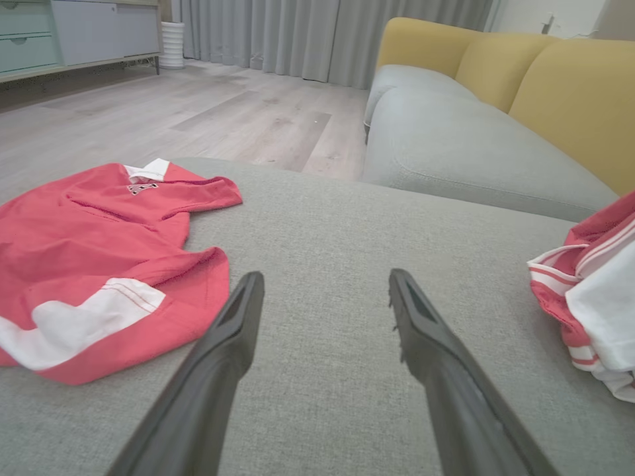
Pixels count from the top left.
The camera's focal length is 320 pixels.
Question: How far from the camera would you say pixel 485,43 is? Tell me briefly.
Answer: The range from the camera to pixel 485,43 is 79.9in.

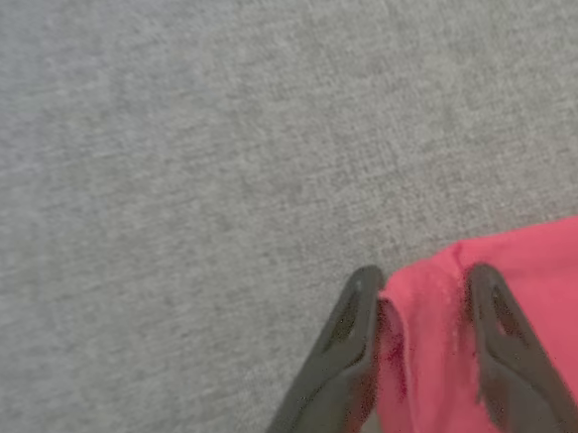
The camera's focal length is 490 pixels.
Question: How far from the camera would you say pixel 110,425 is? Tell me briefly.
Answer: The range from the camera to pixel 110,425 is 3.9in.

